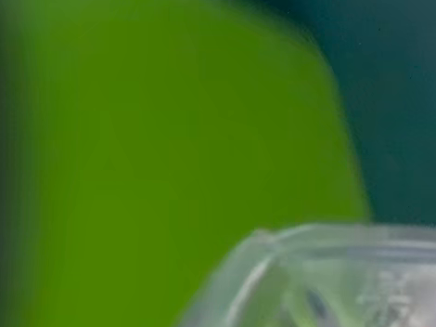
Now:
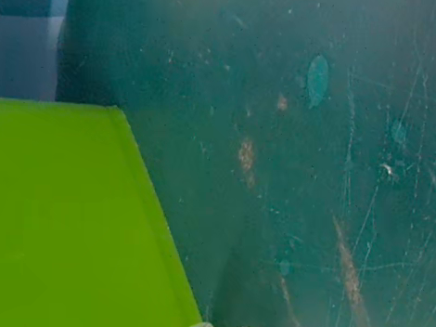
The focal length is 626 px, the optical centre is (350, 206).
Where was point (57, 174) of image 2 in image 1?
[285, 96]
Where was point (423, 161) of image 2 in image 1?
out of view
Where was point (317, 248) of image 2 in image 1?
out of view
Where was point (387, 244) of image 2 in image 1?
out of view
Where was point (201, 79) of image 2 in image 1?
out of view
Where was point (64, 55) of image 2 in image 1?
out of view
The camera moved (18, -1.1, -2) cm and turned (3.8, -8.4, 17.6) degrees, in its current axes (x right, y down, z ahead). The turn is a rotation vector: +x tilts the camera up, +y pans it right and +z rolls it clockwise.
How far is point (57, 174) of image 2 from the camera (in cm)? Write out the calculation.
Same point in image 1: (285, 96)
Lens distortion: small, but non-square pixels can throw off triangulation
Estimated depth ≈ 37.8 cm
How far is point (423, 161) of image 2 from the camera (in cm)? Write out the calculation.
Same point in image 1: out of view, so can't triangulate
Estimated depth ≈ 22.8 cm
